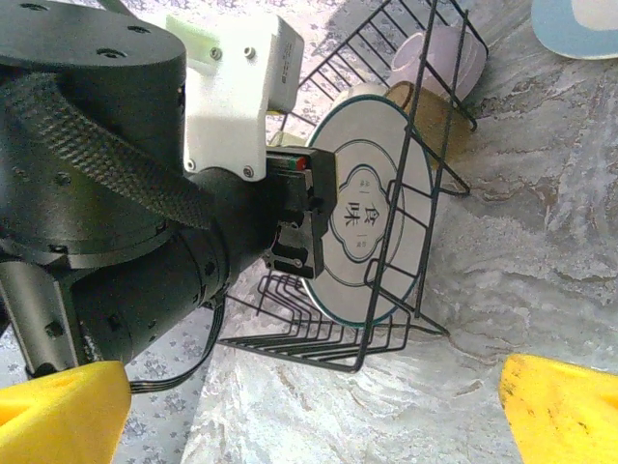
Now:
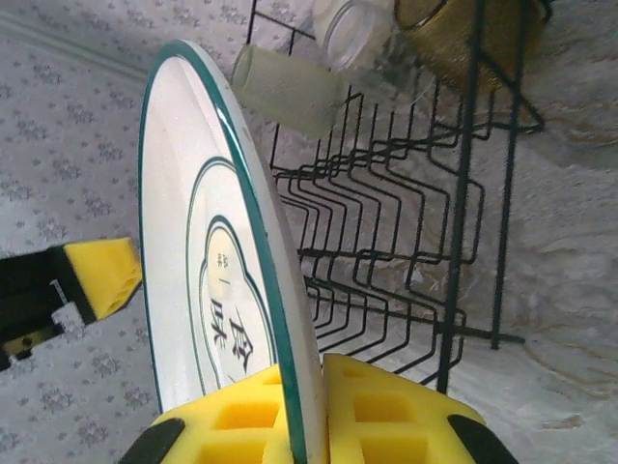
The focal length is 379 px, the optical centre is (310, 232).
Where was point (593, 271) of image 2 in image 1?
[492, 281]
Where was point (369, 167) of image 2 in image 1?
hidden
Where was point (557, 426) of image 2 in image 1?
[466, 391]
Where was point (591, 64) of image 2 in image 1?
[497, 155]
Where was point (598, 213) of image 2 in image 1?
[496, 244]
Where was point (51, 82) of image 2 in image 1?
hidden
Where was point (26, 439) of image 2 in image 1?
hidden
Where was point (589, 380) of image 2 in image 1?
[486, 354]
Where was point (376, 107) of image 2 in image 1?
hidden
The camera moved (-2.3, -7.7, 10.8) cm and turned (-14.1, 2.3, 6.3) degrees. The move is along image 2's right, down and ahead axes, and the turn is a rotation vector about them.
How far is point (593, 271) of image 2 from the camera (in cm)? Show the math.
Match in image 1: (492, 281)
Lens distortion: small
With the camera's turn undone = (492, 281) rotated by (14.1, -2.3, -6.3) degrees = (474, 168)
Shift in x = 474 - 593 = -119 px
Pixels from centre = 474 - 310 = 164 px
Depth = (focal length * move right - pixels from centre * move ahead) / shift = (379 * (-2.3) - 164 * 10.8) / (-119) = (-871.7 - 1771.2) / (-119) = -2642.9 / (-119) = 22.2 cm
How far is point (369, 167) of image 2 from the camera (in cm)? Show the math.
Match in image 1: hidden, so can't triangulate
Depth: about 39.2 cm
